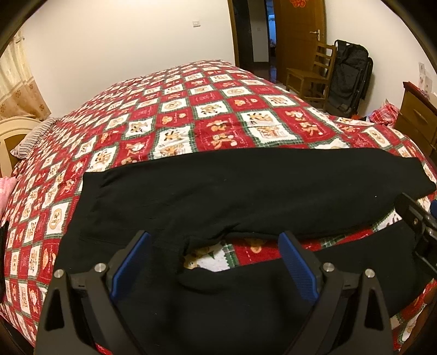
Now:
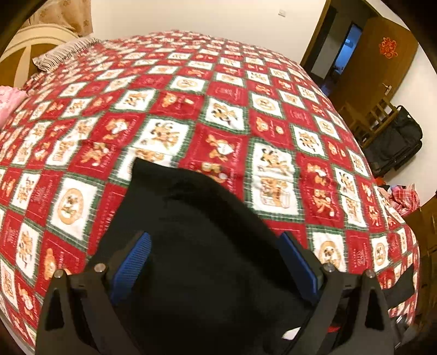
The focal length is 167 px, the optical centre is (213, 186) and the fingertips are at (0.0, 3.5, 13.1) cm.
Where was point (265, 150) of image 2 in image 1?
[167, 133]
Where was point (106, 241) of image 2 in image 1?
[70, 223]
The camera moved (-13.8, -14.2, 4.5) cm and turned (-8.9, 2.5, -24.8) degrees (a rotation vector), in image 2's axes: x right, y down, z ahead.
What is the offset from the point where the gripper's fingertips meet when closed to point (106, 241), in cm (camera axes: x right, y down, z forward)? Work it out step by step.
Same point in image 1: (70, 223)
Lens distortion: too large to triangulate
Depth by eye ≈ 15.4 cm
Right of the camera ≈ -12.2 cm
Down from the camera ≈ 6.3 cm
Offset = (right, down, depth) - fingertips = (-12.2, 6.3, 15.4) - (0.0, 3.5, 13.1) = (-12.2, 2.8, 2.3) cm
Would closing now pinch that exact spot? no
